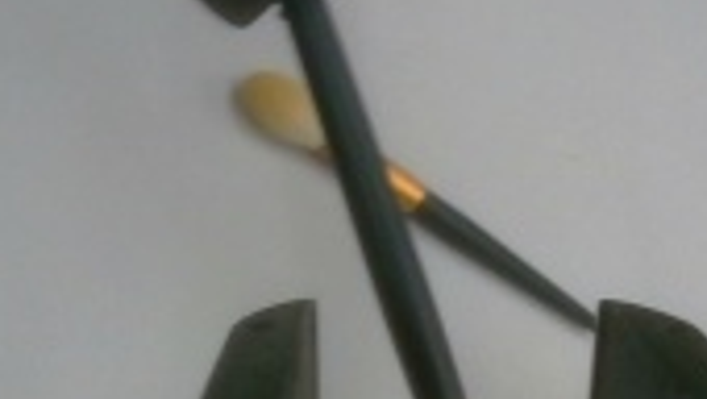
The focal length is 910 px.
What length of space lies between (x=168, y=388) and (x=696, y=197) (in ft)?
1.009

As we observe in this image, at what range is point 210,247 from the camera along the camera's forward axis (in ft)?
1.027

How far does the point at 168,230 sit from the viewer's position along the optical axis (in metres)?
0.307

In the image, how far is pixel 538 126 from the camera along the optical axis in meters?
0.425

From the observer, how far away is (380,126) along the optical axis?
374mm

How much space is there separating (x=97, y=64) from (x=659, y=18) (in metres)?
0.323

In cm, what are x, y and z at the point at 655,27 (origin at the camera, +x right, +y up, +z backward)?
(16.5, 9.3, -50.3)

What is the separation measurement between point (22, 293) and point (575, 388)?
22.8 cm

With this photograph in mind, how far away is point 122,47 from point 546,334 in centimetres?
20.4

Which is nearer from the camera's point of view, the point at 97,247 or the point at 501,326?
the point at 97,247

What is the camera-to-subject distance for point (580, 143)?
0.437 metres

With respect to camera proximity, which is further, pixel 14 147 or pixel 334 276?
pixel 334 276

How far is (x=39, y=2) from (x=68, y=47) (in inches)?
0.70

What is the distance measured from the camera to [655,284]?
43.0 centimetres

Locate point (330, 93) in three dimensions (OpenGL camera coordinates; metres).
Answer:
(-0.003, 0.015, -0.134)

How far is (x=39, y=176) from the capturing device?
0.292 metres

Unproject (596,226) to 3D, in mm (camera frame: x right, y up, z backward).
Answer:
(114, -13, -422)

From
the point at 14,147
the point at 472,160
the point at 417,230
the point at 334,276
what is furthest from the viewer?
the point at 472,160

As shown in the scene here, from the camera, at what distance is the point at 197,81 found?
33.6cm

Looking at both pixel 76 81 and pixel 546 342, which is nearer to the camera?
pixel 76 81

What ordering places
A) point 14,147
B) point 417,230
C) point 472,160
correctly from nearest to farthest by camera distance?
point 14,147
point 417,230
point 472,160

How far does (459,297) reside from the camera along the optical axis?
36.3 cm

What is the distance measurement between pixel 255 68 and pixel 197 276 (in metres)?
0.089
